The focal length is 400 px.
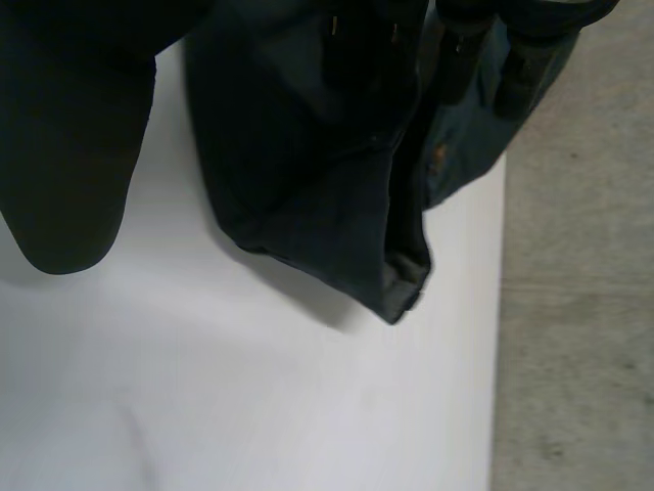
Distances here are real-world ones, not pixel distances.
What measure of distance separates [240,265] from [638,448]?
1.712 ft

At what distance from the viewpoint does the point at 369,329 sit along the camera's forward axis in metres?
0.28

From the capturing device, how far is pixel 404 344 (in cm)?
31.8

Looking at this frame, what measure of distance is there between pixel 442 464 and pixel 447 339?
0.12 m

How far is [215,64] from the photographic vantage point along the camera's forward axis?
165mm

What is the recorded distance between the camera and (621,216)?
0.55 m

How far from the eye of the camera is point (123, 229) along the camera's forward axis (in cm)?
14.3

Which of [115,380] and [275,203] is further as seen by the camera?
[275,203]

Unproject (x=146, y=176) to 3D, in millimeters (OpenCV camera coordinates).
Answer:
(-67, -25, 152)

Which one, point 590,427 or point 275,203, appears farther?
point 590,427

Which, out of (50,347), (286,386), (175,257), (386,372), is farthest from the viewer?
(386,372)

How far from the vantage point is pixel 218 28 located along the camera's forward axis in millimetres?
162

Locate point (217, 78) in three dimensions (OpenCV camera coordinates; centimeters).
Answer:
(-4.4, -6.8, 16.7)

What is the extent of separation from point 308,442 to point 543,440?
1.405ft

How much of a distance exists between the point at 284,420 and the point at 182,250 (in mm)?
103

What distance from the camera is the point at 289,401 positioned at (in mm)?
207

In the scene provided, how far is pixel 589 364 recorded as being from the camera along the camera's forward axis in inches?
19.92

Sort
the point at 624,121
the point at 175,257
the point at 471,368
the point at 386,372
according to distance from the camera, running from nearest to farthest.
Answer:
the point at 175,257
the point at 386,372
the point at 471,368
the point at 624,121

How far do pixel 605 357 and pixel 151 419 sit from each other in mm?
551

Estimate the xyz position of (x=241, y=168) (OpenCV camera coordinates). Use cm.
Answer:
(-3.6, -3.2, 17.7)

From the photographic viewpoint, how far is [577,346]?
520mm

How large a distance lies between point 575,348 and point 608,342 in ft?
0.12

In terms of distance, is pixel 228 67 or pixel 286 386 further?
pixel 286 386
